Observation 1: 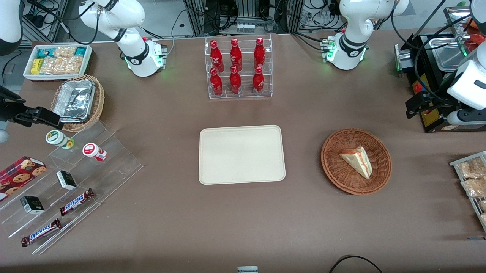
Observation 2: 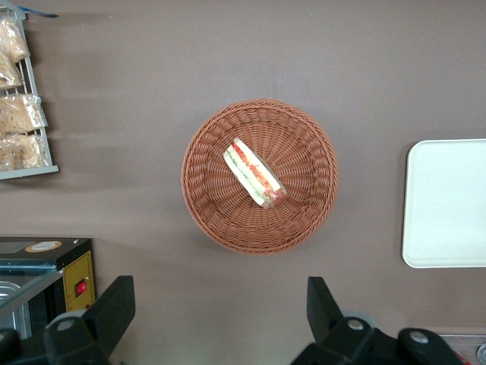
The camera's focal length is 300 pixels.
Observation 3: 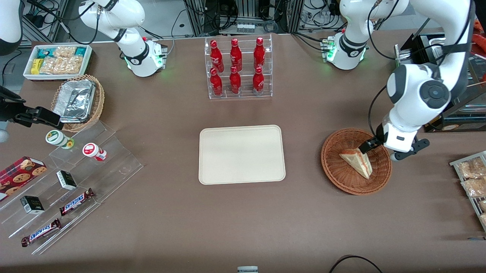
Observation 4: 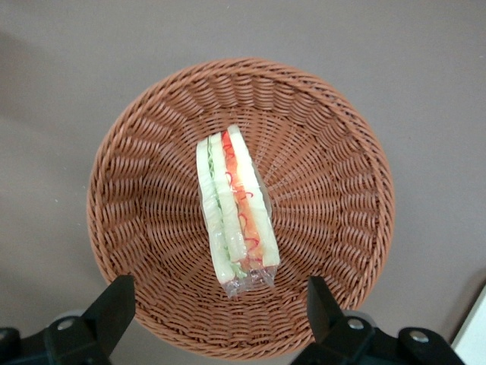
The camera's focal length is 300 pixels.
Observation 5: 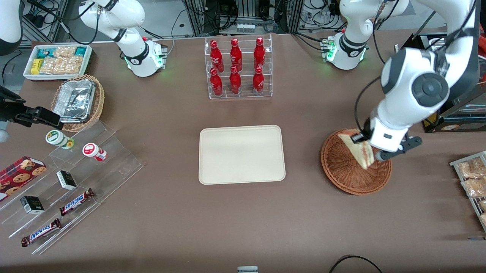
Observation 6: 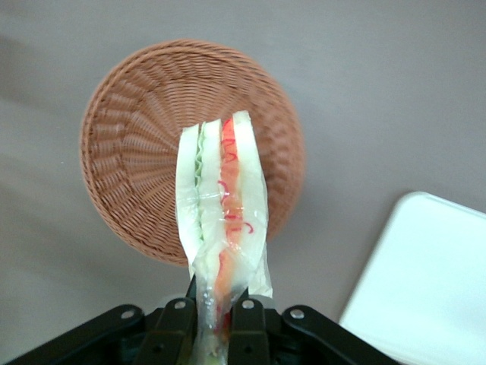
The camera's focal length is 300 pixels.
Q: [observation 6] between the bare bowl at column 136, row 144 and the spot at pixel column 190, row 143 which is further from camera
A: the bare bowl at column 136, row 144
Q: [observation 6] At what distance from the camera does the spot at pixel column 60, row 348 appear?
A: 91 millimetres
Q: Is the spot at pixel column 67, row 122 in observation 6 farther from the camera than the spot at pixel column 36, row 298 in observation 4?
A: yep
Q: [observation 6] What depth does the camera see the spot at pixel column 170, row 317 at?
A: 108 millimetres
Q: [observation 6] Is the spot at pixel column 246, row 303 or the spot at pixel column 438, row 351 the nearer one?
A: the spot at pixel column 246, row 303
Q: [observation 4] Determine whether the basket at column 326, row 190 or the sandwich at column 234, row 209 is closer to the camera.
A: the sandwich
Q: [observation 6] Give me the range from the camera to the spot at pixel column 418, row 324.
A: 464 millimetres
